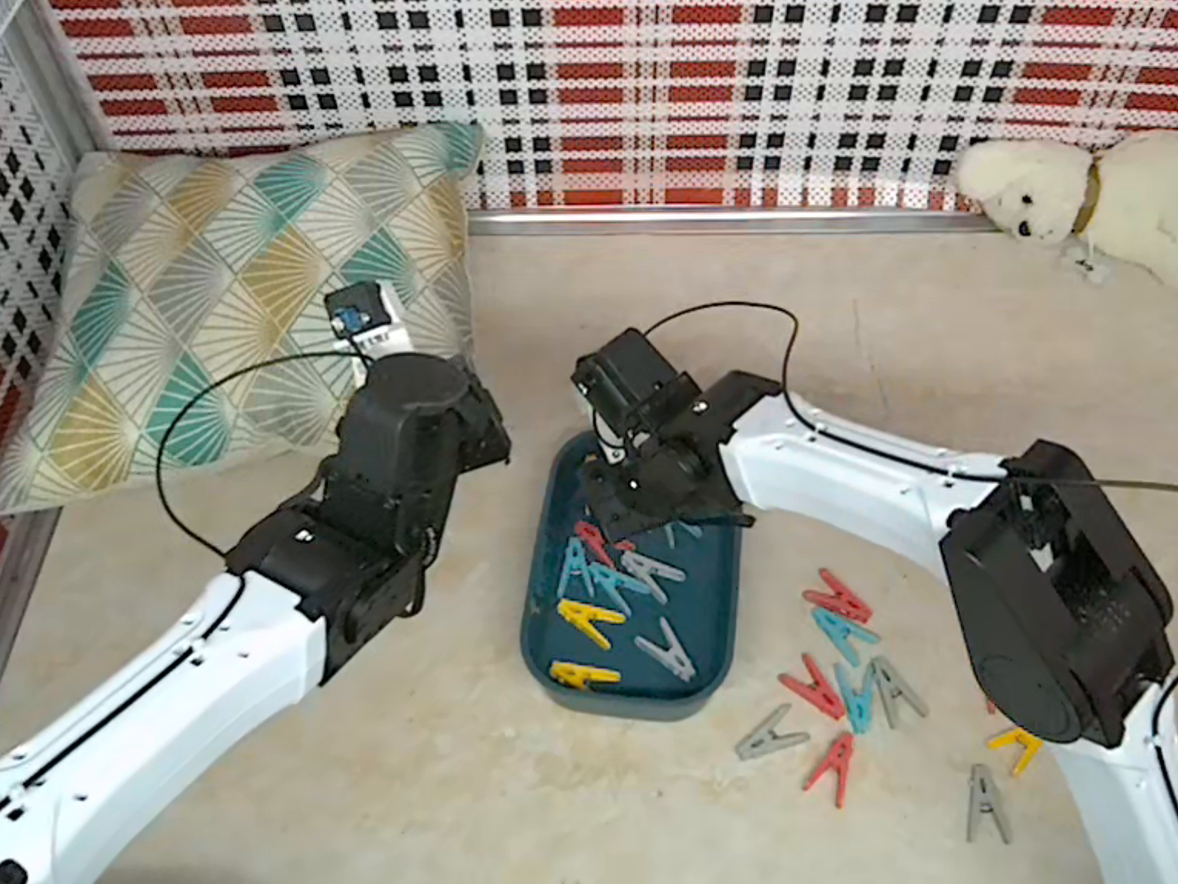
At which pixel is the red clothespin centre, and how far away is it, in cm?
(839, 596), 95.3 cm
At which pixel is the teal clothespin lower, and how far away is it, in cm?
(861, 706), 89.3 cm
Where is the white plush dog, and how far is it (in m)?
(1154, 207), 1.159 m
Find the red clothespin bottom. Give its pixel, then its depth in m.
(841, 756), 0.865 m
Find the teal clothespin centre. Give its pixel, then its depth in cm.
(843, 635), 93.0 cm
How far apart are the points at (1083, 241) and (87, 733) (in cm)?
104.6
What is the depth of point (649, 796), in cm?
85.9
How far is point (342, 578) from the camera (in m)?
0.58
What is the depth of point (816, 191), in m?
1.27
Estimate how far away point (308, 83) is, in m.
1.16
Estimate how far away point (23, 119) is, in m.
1.09
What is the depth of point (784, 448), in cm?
67.1
